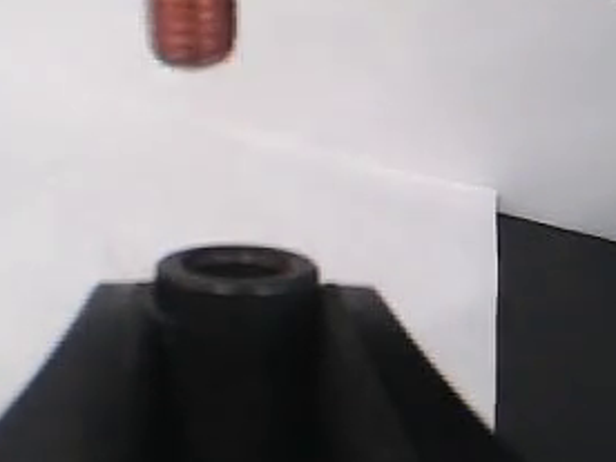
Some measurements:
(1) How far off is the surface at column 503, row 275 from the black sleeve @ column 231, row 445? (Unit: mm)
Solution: I get 579 millimeters.
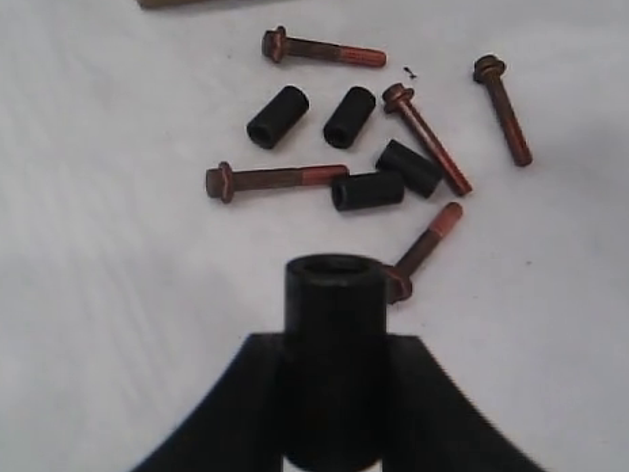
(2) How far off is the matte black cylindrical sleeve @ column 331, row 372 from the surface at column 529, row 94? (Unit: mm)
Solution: I get 368 millimeters.
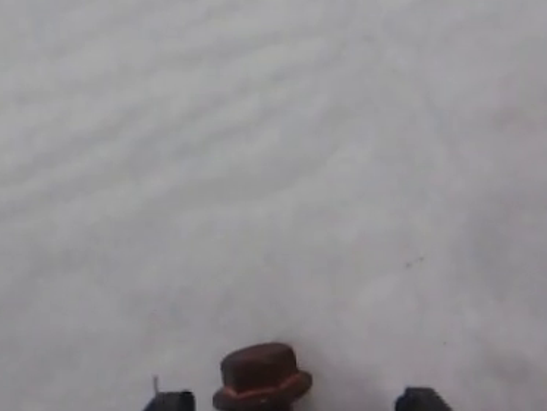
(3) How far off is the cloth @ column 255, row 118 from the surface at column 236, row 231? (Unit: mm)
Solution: I get 25 millimeters.
